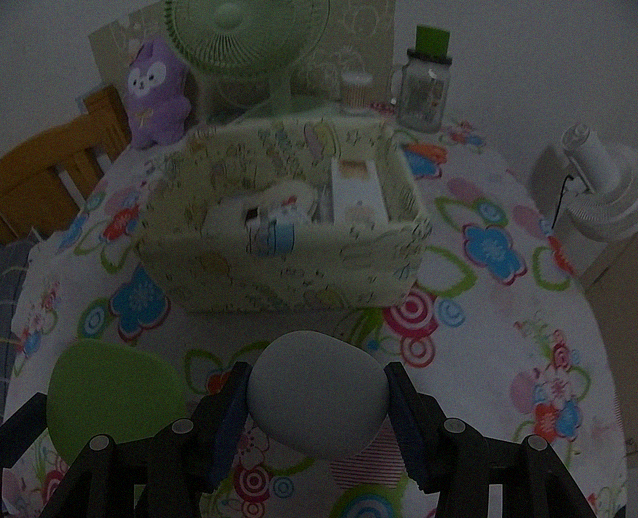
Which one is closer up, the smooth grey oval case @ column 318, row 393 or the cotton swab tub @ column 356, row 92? the smooth grey oval case
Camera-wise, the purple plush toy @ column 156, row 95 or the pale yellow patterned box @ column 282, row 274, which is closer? the pale yellow patterned box
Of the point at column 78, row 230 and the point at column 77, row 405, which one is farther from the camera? the point at column 78, row 230
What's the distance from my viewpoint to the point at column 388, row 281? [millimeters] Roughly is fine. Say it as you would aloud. two hundred three millimetres
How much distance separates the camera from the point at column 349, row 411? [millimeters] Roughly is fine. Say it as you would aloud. ninety-three millimetres
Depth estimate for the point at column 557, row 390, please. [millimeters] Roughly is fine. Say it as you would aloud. one hundred seventy-seven millimetres
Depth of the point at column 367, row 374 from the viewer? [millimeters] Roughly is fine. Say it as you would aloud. one hundred millimetres
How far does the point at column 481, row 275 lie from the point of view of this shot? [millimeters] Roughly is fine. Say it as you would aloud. two hundred fifty-six millimetres
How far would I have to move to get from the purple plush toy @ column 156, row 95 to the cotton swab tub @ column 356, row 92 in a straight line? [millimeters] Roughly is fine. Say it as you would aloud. three hundred forty-four millimetres
